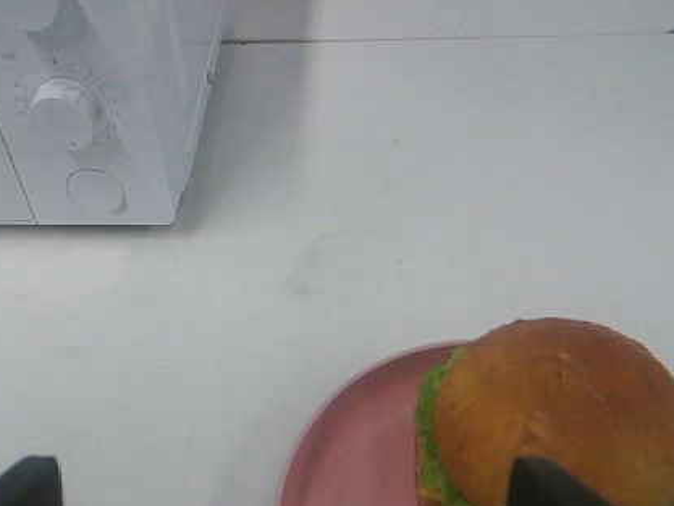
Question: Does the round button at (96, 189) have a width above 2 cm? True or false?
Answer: True

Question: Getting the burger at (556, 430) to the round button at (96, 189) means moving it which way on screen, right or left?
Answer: Left

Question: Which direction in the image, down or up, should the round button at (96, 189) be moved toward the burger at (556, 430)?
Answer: Down

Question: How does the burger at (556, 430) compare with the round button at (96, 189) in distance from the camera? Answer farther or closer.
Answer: Closer

